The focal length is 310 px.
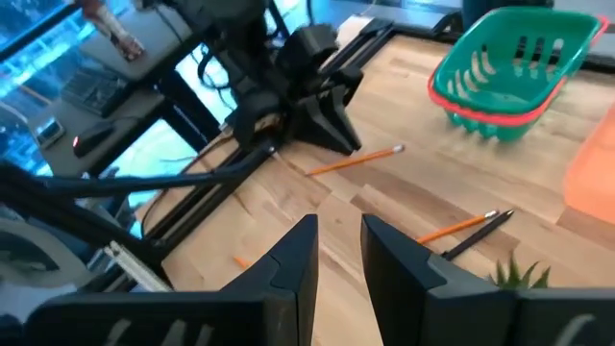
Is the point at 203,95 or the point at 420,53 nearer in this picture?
the point at 420,53

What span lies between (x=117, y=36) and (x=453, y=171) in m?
0.91

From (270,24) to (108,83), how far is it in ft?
2.94

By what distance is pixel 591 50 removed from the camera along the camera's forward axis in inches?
19.57

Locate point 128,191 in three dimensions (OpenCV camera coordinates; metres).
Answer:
(-0.304, 0.029, 0.505)

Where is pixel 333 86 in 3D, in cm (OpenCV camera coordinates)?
(2.3, -10.1, 35.9)

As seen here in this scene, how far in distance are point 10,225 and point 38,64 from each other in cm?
259.1

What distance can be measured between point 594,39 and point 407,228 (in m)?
0.36

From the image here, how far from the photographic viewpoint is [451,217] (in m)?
0.45

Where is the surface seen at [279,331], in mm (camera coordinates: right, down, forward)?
(-5, 21, 41)

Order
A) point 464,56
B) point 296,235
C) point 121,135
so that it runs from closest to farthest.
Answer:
point 296,235
point 464,56
point 121,135

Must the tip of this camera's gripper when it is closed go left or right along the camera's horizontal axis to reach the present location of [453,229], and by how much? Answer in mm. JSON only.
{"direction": "right", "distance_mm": 184}

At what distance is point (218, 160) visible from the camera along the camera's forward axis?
0.71 m

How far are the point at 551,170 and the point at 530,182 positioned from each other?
0.03 metres

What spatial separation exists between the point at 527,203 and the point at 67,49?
378.8cm

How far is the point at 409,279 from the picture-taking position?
0.216ft

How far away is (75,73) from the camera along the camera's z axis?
3.840 feet

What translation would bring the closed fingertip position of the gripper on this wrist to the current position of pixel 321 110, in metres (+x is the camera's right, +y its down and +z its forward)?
(-0.002, -0.092, 0.251)

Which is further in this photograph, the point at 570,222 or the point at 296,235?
the point at 570,222

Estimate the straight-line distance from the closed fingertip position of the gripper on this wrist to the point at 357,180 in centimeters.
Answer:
44.2

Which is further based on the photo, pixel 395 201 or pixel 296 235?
pixel 395 201

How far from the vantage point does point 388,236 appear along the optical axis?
85 millimetres

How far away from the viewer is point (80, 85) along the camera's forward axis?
3.576 ft

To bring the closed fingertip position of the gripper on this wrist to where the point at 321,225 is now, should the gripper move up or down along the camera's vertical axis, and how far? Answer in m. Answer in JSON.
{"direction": "down", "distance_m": 0.067}

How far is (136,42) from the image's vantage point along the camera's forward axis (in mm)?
879

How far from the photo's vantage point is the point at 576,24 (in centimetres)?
45.8

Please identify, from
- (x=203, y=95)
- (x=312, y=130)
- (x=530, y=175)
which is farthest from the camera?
(x=203, y=95)
